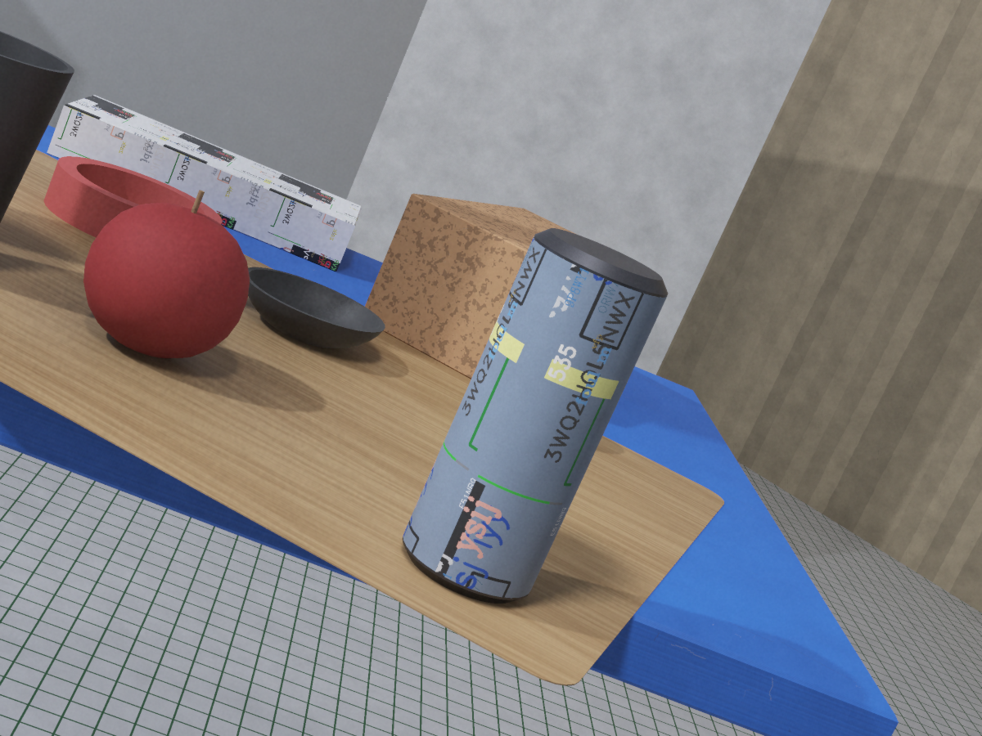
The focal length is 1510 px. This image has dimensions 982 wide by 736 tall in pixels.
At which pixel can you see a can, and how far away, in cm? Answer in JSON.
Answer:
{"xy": [533, 416], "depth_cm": 53.6}

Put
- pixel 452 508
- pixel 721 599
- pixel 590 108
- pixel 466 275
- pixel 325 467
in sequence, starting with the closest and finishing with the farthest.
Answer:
pixel 452 508 → pixel 325 467 → pixel 721 599 → pixel 466 275 → pixel 590 108

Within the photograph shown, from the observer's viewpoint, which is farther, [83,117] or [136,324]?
[83,117]

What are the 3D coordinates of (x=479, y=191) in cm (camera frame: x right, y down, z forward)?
(-2.1, -31.0, 265.7)

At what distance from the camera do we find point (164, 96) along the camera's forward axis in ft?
12.447

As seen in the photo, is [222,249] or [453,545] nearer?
[453,545]

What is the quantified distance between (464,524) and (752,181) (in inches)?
162.88

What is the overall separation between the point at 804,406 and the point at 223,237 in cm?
386.9

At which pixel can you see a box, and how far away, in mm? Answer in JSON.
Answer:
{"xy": [216, 172], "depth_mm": 977}

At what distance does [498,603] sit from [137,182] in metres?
0.445

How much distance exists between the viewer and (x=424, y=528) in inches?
21.94

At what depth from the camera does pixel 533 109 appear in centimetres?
262.4

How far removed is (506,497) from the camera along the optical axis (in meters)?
0.543

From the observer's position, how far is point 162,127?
1031 millimetres

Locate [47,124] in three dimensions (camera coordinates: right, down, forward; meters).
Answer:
(-0.196, -0.107, 0.667)

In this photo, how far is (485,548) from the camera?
1.795 ft

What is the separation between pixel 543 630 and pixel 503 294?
33.4 centimetres

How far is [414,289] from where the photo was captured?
34.75 inches

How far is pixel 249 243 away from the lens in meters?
0.970
